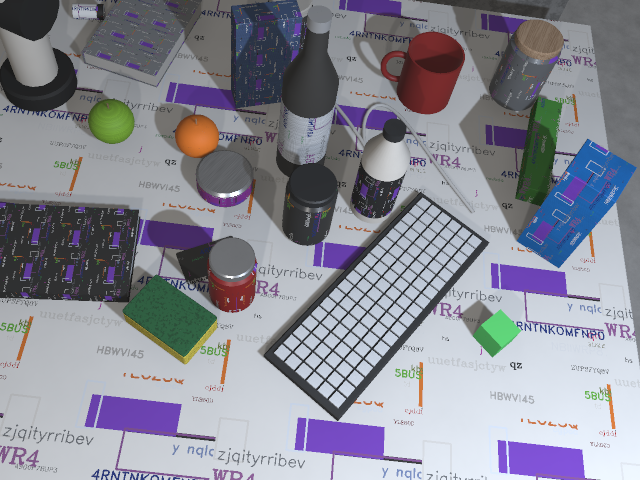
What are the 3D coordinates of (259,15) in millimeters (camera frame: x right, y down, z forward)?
(-86, -319, 1022)

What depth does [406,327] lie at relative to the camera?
993 mm

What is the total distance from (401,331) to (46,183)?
1.842ft

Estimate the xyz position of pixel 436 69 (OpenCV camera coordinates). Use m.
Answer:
(0.199, -0.291, 1.227)

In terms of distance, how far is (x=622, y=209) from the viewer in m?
2.236

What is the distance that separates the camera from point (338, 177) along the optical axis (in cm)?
112.1

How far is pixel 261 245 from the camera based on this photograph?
3.438ft

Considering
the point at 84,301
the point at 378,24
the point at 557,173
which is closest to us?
the point at 84,301

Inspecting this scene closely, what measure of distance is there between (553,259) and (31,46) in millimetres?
825

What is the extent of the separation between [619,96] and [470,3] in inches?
45.86

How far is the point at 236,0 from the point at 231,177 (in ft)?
1.336

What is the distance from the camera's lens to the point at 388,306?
3.288 ft

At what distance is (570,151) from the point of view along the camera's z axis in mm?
1196

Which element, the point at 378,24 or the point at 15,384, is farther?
the point at 378,24

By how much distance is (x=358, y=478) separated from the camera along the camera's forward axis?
2.953 ft

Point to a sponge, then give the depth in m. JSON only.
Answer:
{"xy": [170, 319], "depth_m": 0.939}

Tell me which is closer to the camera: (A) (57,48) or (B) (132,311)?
(B) (132,311)

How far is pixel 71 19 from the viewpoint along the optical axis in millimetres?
1224

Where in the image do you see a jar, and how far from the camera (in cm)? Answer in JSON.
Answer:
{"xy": [309, 204], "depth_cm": 95.7}
